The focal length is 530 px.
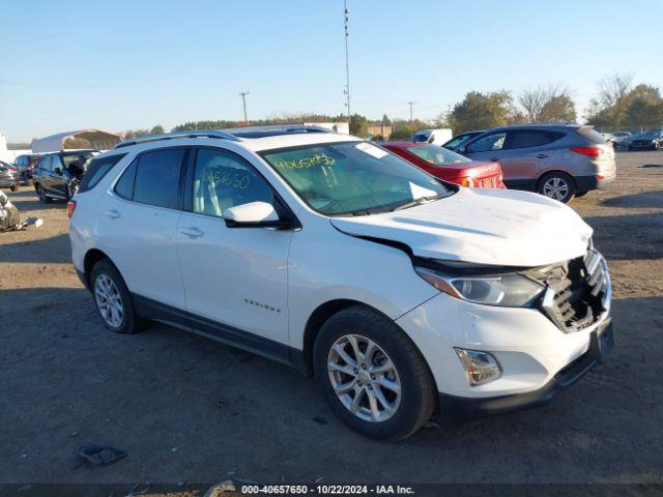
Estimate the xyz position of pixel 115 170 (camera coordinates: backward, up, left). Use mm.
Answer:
(-5023, 741, 2046)

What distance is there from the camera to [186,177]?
166 inches

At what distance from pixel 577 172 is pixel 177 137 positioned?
28.4ft

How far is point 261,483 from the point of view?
288 centimetres

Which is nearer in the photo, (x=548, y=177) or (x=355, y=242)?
(x=355, y=242)

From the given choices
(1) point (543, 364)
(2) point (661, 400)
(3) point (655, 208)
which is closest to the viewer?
(1) point (543, 364)

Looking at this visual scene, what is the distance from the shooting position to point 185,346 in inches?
190

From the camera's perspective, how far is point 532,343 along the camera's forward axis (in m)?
2.69

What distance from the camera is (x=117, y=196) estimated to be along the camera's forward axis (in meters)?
4.89

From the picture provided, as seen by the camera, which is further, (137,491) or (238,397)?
(238,397)

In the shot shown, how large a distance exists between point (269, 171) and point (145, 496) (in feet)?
6.87

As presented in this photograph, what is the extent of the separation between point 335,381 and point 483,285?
1147mm

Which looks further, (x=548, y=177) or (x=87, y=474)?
(x=548, y=177)

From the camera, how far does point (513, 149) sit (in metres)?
11.2

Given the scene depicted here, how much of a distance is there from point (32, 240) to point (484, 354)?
34.7ft

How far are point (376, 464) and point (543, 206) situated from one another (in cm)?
204

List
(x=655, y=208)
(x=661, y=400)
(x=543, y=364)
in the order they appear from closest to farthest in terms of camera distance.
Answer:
(x=543, y=364) < (x=661, y=400) < (x=655, y=208)

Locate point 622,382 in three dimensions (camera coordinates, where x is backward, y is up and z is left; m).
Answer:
(-3.65, -0.92, -2.00)

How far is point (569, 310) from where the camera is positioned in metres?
2.93

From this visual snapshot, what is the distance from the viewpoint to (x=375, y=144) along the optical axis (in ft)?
15.7

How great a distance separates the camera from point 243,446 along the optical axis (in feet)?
10.6

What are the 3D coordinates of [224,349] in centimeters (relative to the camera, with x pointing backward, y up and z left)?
(-469, -89, 95)

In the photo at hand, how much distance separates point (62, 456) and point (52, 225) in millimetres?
10811
